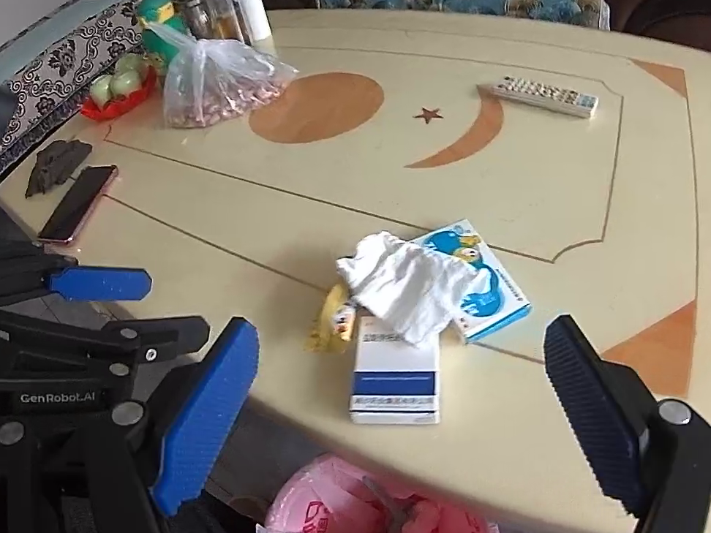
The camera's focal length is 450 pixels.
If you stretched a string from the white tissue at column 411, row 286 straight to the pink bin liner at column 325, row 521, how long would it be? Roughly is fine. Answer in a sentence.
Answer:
The distance is about 42cm.
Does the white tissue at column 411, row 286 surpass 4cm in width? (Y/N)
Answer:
Y.
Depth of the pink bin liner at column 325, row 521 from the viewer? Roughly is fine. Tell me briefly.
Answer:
Estimated at 50cm.
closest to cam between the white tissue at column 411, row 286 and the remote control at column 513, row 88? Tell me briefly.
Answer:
the white tissue
